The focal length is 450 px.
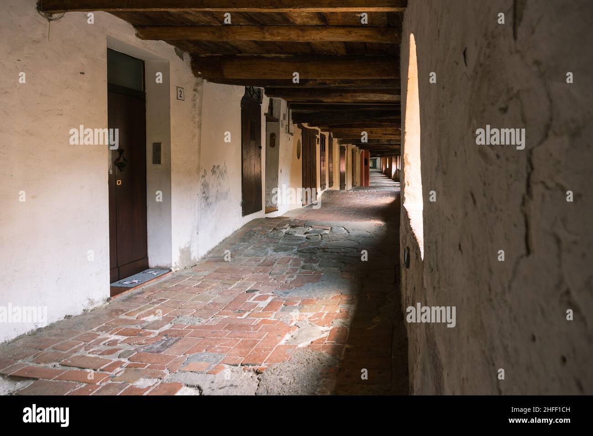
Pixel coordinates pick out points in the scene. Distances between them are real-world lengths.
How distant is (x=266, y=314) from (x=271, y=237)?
318 centimetres

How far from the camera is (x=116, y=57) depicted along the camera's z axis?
5125mm

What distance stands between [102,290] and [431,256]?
386 centimetres

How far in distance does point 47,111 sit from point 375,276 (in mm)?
3838

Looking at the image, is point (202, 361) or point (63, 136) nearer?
point (202, 361)

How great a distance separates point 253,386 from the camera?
9.29ft

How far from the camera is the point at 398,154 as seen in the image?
29281 millimetres

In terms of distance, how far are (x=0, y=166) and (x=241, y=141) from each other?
189 inches

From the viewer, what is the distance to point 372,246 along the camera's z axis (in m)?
6.69

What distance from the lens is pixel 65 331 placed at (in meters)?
3.84

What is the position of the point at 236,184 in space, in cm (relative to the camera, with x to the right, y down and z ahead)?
(-105, -60, 788)

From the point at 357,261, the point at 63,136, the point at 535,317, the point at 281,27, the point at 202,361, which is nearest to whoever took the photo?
the point at 535,317

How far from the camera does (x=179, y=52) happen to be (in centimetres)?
588

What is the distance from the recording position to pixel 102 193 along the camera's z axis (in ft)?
15.0

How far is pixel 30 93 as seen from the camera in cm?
370

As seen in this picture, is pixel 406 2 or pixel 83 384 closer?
pixel 83 384

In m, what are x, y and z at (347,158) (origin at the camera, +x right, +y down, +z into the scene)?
(2.52, -2.93, 21.89)

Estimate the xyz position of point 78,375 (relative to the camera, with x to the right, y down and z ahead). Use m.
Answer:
(-1.47, 1.06, 3.01)

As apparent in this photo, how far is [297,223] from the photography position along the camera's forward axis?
8195 mm

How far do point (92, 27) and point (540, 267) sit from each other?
4790 mm
